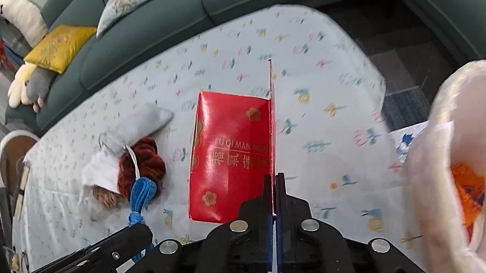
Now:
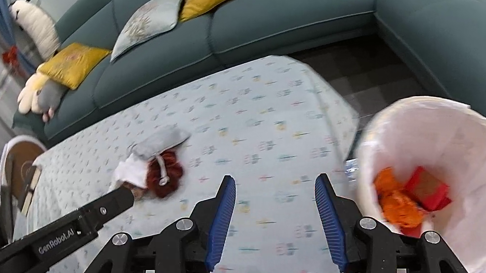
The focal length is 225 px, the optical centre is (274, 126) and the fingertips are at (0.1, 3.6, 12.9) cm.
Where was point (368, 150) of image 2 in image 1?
[447, 134]
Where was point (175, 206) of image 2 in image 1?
[158, 219]
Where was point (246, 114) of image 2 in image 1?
[250, 80]
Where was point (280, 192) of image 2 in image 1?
[313, 194]
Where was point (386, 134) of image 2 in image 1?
[455, 110]
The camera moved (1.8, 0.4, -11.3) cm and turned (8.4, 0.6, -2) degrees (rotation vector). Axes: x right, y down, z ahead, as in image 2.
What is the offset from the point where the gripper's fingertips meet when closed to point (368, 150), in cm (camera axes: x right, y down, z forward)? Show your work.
In image 1: (447, 134)
Lens distortion: too large to triangulate
Depth by eye ≈ 24.2 cm
Right of the camera ≈ 10.8 cm
Down from the camera ≈ 2.8 cm
Offset = (right, down, depth) - fingertips = (10.8, 2.8, 24.2) - (0.1, 3.6, 12.9) = (10.7, -0.8, 11.3) cm
Would closing now pinch that exact spot? no
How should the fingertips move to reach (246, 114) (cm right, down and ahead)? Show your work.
In image 1: (250, 80)
Lens distortion: small
Corrected for the turn = (250, 80) rotated by (-8.4, -0.6, 2) degrees = (249, 113)
Parallax in x = 249 - 246 = 3 px, too small to triangulate
Depth by eye ≈ 37.7 cm
Right of the camera ≈ -4.9 cm
Down from the camera ≈ -2.1 cm
Offset = (right, down, depth) - fingertips = (-4.9, -2.1, 37.7) - (0.1, 3.6, 12.9) = (-5.0, -5.7, 24.8) cm
Would closing now pinch that exact spot? no
